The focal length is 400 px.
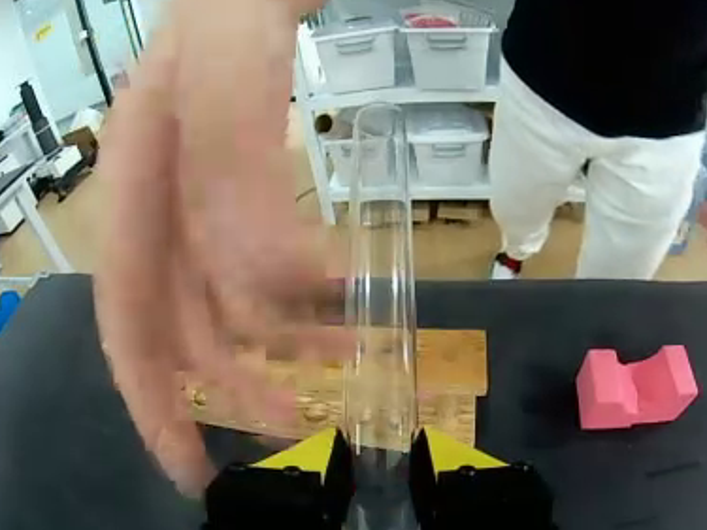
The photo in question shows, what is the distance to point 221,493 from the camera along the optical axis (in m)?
0.067

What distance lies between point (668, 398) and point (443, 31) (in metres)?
1.180

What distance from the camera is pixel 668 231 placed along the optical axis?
0.549 metres

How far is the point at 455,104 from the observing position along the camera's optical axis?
151.8 centimetres

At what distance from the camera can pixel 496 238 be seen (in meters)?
1.486

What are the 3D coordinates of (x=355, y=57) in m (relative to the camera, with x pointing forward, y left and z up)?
(1.217, 0.008, 0.699)

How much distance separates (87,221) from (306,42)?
80.93 inches

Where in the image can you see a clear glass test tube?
(379, 336)

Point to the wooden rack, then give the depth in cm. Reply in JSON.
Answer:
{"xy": [451, 363], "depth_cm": 18.3}

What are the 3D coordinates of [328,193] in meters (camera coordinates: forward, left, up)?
(1.636, 0.104, 0.297)

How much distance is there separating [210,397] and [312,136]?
4.299 ft

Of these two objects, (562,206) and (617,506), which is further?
(562,206)

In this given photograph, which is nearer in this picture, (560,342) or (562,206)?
(560,342)

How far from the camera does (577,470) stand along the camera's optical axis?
19.7 centimetres

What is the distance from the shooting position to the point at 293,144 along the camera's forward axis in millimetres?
2412

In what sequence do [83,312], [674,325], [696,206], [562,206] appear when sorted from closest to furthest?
1. [674,325]
2. [83,312]
3. [696,206]
4. [562,206]

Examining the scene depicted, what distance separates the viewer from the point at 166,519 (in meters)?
0.216

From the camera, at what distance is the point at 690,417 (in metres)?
0.195

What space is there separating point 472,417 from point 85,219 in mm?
2956
